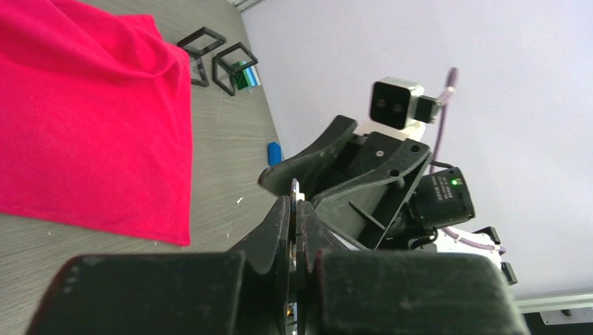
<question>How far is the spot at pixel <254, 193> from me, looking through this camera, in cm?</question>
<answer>68.2 cm</answer>
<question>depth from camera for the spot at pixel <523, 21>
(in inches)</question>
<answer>27.0 in</answer>
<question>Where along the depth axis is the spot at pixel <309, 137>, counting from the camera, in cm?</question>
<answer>88.2 cm</answer>
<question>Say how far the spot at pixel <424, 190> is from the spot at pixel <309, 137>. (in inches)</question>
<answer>23.2 in</answer>
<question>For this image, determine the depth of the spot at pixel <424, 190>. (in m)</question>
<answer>0.313 m</answer>
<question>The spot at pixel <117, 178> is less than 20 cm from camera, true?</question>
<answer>no</answer>
